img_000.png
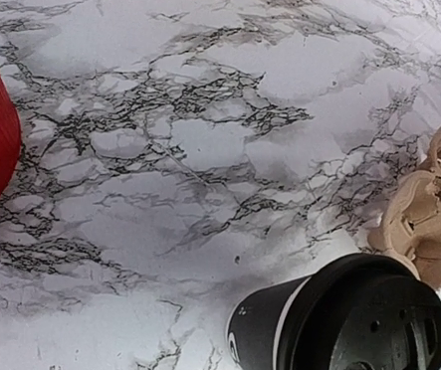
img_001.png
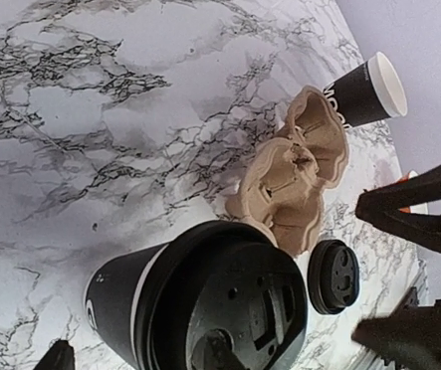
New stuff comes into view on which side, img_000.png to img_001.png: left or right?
right
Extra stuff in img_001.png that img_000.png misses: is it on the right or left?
right
